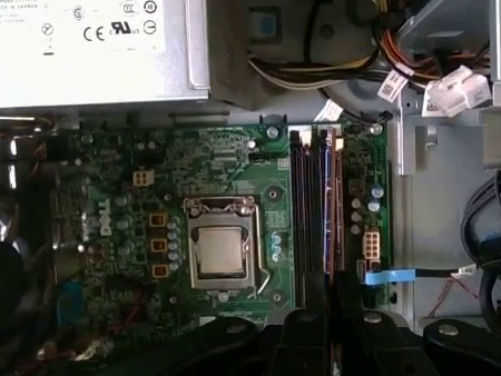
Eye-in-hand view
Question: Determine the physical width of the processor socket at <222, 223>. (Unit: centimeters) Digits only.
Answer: 4.7

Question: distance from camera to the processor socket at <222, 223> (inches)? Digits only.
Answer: 12.2

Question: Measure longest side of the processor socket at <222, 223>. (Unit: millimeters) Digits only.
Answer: 66

